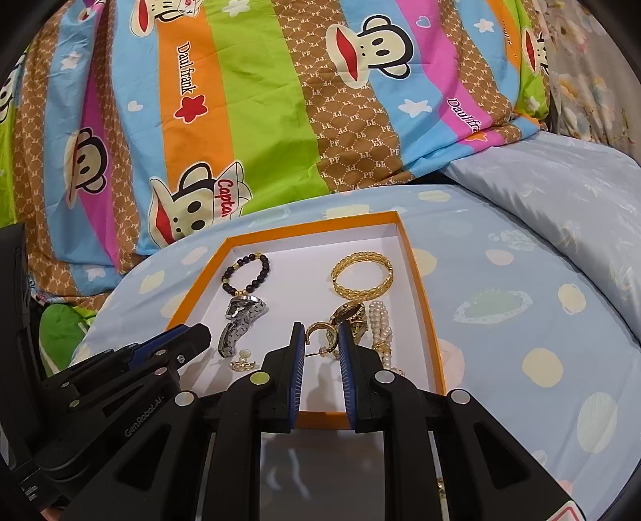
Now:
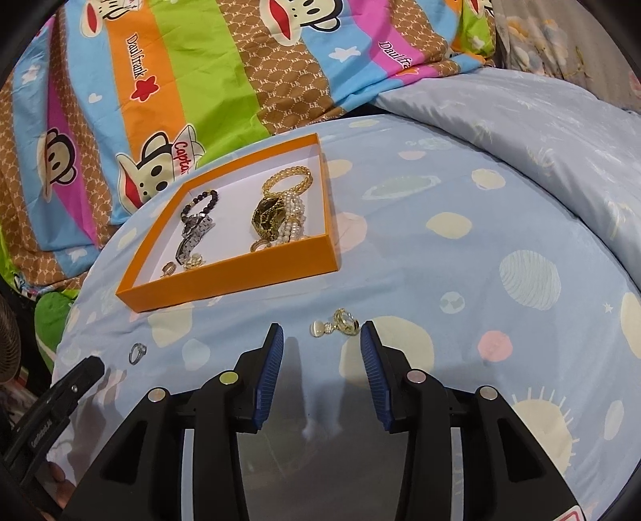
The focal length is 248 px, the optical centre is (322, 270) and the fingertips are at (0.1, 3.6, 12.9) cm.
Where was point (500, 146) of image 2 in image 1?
[585, 259]
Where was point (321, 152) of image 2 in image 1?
[407, 241]
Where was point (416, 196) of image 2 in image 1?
[510, 323]
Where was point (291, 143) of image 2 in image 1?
[365, 217]
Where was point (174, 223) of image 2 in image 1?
[214, 288]
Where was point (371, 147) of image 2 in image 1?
[452, 236]
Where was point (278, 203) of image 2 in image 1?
[359, 313]
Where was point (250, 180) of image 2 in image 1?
[310, 253]
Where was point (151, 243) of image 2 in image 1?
[187, 312]
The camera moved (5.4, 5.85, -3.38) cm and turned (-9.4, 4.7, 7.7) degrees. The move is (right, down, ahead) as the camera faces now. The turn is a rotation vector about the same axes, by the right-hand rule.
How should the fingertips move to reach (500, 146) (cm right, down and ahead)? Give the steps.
Same point in image 1: (585, 259)
Lens distortion: too large to triangulate
Depth by eye ≈ 18.4 cm
Right of the camera ≈ 18.6 cm
Down from the camera ≈ -12.8 cm
Offset = (right, down, depth) − fingertips = (18.6, -12.8, 18.4) − (0.1, 3.6, 12.9) = (18.5, -16.4, 5.5) cm
Between the fingers? no
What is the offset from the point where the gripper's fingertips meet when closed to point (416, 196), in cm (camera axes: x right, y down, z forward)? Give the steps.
Same point in image 1: (510, 323)
Lens distortion: too large to triangulate
Depth by eye ≈ 19.2 cm
Right of the camera ≈ 7.9 cm
Down from the camera ≈ -6.1 cm
Offset = (right, down, depth) − fingertips = (7.9, -6.1, 19.2) − (0.1, 3.6, 12.9) = (7.8, -9.7, 6.3) cm
Between the fingers? no
